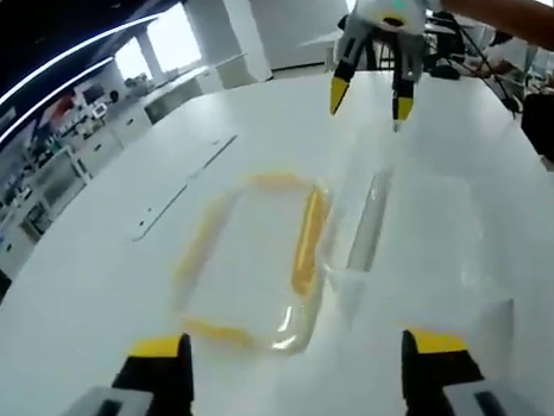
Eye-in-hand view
Camera distance of the point at x=377, y=33?
(1) 23.5 centimetres
(2) 13.9 centimetres
-> 1
How far does the point at x=145, y=30 lie from the point of view of this shot?
(1) 174.2 centimetres
(2) 419.7 centimetres
(3) 270.3 centimetres
-> 2
distance the point at x=145, y=30 and the point at x=207, y=410
(1) 672.7 centimetres
(2) 1863.4 centimetres
(3) 404.1 centimetres
(4) 1119.6 centimetres
-> 1
Compare the depth of the point at x=471, y=216 and the point at x=452, y=153. Which is farther?
(1) the point at x=471, y=216
(2) the point at x=452, y=153
-> 2
distance camera the point at x=214, y=33
(1) 354.9 centimetres
(2) 216.6 centimetres
(3) 952.6 centimetres
(4) 581.4 centimetres
-> 1
Is the point at x=125, y=297 out past 48 centimetres from the camera?
(1) No
(2) Yes
-> 1
Say the depth of the point at x=207, y=410.
(1) 7.7 centimetres
(2) 14.9 centimetres
(3) 4.0 centimetres
(4) 28.7 centimetres
-> 2
